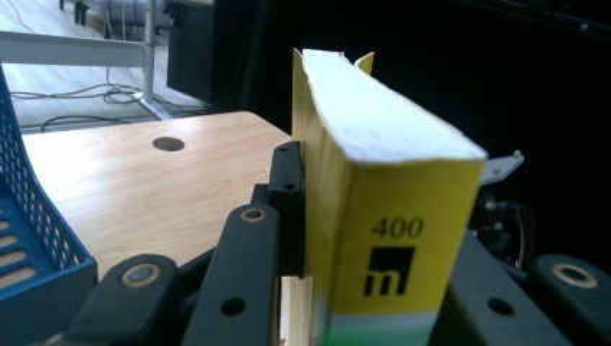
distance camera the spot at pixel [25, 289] approximately 0.17 metres
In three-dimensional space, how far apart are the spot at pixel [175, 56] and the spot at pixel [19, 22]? approximately 1.92 metres
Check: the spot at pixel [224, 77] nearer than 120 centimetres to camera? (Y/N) N
